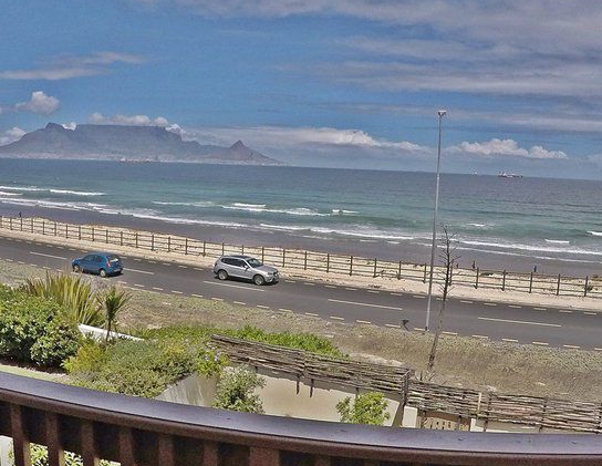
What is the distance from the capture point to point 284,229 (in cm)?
4853

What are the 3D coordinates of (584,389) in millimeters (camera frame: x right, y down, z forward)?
(6611, 3632, 13378)

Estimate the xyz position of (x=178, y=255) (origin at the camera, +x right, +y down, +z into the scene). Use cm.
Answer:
(-639, 113, 3140)

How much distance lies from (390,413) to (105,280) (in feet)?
53.4

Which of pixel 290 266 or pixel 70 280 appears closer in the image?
pixel 70 280

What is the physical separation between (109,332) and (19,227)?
34306 mm

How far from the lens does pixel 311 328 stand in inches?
697

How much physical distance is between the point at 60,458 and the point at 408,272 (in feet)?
96.3

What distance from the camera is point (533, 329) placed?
62.3ft

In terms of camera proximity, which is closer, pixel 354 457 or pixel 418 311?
pixel 354 457

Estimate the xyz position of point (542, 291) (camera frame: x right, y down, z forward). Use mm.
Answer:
(10849, 2638, 25612)

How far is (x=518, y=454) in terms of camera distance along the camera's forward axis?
89cm

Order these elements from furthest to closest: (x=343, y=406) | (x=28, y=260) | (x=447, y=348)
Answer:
(x=28, y=260) → (x=447, y=348) → (x=343, y=406)

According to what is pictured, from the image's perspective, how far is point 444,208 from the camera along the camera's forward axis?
2815 inches

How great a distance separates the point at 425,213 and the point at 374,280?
128ft

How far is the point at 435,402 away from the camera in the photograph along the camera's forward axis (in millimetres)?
10475

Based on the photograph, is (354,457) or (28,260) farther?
(28,260)

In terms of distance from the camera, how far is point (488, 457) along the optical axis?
893 millimetres

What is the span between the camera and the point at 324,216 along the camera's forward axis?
5902 centimetres

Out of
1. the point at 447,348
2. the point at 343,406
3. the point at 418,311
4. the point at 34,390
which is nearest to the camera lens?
the point at 34,390

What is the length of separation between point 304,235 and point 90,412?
1763 inches

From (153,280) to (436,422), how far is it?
16.2 m

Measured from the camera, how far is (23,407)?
44.4 inches
